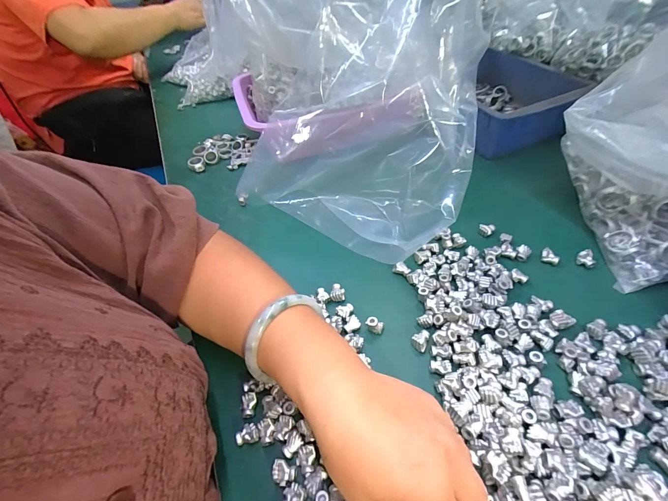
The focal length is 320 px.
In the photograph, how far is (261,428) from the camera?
0.251 metres

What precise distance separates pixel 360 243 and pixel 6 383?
12.21 inches

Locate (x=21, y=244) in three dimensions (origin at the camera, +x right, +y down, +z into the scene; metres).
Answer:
(-0.157, -0.003, 0.163)

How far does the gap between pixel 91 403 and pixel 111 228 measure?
12.0 cm

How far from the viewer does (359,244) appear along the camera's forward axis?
15.25 inches

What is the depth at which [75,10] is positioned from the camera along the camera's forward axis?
0.669 m

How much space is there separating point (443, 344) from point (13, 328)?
28.0 cm

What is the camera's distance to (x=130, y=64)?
91.4 centimetres

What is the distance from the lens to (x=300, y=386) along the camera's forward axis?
193 mm

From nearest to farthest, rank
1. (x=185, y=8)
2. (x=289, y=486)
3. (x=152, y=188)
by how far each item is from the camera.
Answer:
(x=289, y=486) → (x=152, y=188) → (x=185, y=8)

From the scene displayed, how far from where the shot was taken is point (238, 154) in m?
0.540

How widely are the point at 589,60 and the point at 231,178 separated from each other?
1.827 ft

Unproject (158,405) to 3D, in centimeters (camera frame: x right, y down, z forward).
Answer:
(-9.2, 8.1, 17.1)

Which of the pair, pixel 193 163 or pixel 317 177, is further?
pixel 193 163

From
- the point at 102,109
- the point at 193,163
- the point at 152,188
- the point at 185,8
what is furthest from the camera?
the point at 102,109

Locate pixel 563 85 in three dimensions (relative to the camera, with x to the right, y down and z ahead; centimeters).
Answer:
(35.0, -25.2, 49.5)

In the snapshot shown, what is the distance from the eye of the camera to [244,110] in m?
0.460

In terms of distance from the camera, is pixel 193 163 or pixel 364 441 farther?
pixel 193 163

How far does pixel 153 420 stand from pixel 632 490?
0.277 m

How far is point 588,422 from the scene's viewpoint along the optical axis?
23.1 cm

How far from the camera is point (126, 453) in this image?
0.484 feet

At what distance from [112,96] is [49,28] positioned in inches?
8.47
